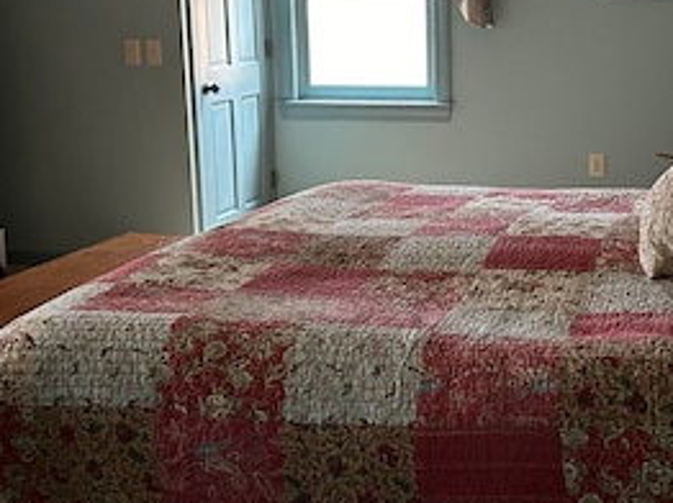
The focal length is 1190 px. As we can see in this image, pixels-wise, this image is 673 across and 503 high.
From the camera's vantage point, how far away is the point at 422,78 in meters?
5.94

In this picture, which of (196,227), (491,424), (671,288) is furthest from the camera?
(196,227)

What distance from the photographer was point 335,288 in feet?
8.07

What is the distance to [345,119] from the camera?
19.9ft

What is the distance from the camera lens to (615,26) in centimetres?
547

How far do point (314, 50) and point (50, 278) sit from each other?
2.88 metres

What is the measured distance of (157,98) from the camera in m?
5.46

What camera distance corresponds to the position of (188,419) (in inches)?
81.9

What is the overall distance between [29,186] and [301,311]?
12.6 feet

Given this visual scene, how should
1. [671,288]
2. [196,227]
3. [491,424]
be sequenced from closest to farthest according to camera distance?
[491,424]
[671,288]
[196,227]

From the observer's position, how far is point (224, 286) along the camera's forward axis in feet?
8.26

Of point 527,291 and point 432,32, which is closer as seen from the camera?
point 527,291

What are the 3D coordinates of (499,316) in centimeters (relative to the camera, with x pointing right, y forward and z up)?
(30, 220, -12)

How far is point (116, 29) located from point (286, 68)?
3.23ft

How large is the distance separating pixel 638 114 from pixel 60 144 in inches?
107

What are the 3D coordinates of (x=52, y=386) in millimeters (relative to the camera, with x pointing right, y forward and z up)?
(-492, 2157, -234)

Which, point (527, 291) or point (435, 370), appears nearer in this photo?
point (435, 370)

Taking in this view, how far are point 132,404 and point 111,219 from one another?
3.68m

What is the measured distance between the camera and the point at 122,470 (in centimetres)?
212

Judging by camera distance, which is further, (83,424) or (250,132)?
(250,132)

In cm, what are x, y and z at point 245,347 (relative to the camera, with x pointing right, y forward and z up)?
(-16, 211, -17)

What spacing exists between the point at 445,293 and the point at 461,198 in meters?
1.08

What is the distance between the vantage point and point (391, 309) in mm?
2274
